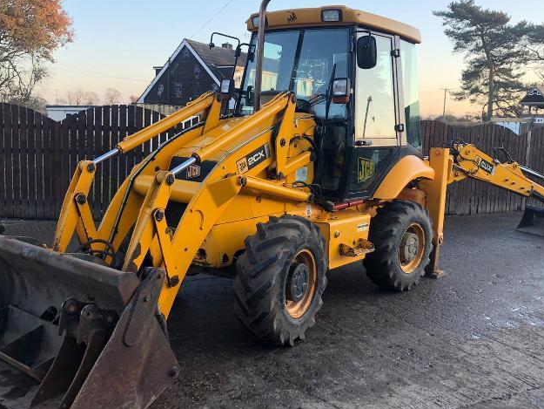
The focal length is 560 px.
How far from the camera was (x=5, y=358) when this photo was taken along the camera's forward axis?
374 cm

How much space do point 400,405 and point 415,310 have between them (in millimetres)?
2144

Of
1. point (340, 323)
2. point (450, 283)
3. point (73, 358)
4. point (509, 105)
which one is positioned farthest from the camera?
point (509, 105)

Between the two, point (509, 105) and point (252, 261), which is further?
point (509, 105)

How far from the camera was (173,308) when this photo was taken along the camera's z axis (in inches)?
224

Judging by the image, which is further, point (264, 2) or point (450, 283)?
point (450, 283)

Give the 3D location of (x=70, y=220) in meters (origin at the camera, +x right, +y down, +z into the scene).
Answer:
(-1.63, 0.13, 4.50)

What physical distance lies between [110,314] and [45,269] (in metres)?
0.75

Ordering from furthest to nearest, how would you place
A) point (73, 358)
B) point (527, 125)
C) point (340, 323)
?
point (527, 125)
point (340, 323)
point (73, 358)

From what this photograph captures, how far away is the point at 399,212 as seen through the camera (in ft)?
20.7

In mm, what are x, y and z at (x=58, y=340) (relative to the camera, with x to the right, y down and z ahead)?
(-1489, 947, 3873)

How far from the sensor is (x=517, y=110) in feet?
124

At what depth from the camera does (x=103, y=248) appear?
479cm

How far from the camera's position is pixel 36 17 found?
25668mm

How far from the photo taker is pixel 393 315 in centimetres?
579

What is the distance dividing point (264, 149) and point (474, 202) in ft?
30.2

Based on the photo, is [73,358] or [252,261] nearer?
[73,358]

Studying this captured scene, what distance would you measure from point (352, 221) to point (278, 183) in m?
1.02

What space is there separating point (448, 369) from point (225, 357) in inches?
71.1

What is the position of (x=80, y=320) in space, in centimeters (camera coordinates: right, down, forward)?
(-116, 70, 335)

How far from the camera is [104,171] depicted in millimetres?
9733

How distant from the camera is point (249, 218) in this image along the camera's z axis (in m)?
4.97

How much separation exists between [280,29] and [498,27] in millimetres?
35700
